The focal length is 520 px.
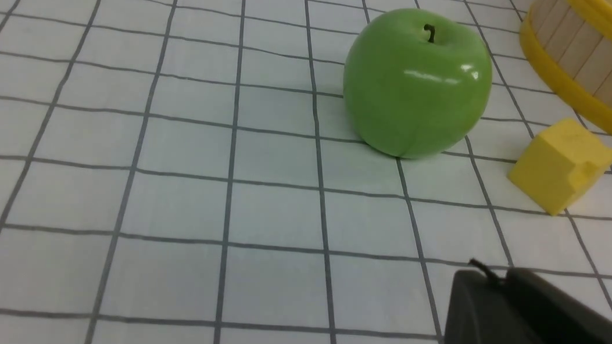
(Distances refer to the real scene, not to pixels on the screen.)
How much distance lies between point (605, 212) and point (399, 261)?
14.2cm

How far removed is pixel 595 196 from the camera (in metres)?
0.322

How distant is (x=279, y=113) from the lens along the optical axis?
0.314m

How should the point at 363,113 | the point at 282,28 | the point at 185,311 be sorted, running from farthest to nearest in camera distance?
the point at 282,28, the point at 363,113, the point at 185,311

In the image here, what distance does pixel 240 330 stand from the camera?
0.216m

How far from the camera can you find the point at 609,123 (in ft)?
1.209

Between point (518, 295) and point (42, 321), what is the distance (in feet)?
0.583

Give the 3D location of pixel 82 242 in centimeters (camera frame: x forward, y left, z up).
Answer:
(22.8, 9.8, -3.1)

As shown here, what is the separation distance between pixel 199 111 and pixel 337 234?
0.109 meters

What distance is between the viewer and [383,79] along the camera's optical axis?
0.883 feet

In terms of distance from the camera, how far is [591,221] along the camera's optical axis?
12.03 inches

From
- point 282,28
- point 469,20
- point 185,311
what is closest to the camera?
point 185,311

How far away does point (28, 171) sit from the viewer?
0.813 feet

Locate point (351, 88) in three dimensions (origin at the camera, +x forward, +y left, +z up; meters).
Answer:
(0.289, -0.025, 0.046)

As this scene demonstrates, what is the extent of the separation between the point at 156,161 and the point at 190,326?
0.094 meters

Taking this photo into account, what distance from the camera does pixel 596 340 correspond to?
90 millimetres

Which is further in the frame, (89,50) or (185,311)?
(89,50)

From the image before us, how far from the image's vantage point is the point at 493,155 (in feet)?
1.076

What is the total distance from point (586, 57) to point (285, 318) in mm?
285

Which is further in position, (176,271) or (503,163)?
(503,163)

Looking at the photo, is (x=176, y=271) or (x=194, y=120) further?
(x=194, y=120)

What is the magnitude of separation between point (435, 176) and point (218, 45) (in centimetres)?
16.5

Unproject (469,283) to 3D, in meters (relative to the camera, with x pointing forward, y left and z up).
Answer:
(0.108, -0.033, -0.023)
